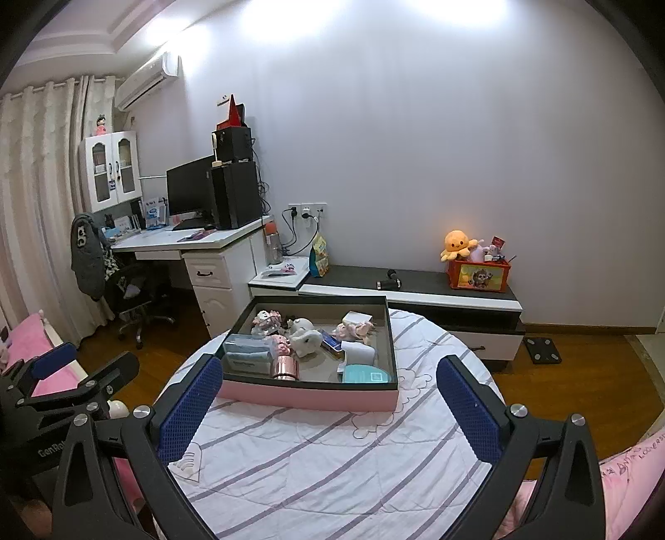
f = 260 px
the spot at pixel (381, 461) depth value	25 cm
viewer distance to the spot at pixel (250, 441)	28 cm
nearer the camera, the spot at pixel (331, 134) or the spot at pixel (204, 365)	the spot at pixel (204, 365)
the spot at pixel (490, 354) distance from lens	113 cm
